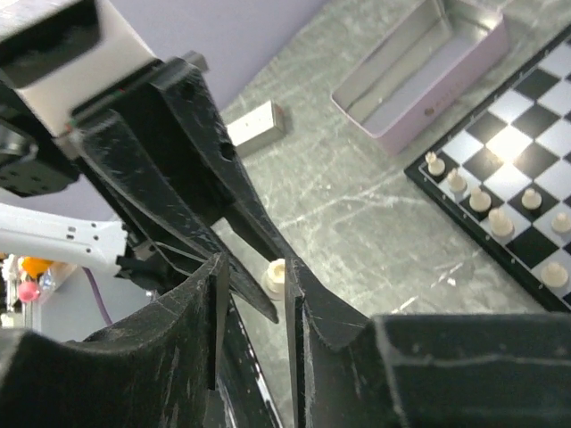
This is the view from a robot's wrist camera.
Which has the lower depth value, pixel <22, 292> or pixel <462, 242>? pixel <462, 242>
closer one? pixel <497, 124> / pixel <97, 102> pixel <97, 102>
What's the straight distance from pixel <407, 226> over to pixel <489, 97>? 171 millimetres
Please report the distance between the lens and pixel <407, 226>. 459 millimetres
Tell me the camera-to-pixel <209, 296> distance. 125 millimetres
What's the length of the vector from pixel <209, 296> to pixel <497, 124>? 411 millimetres
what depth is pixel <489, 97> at 442 millimetres
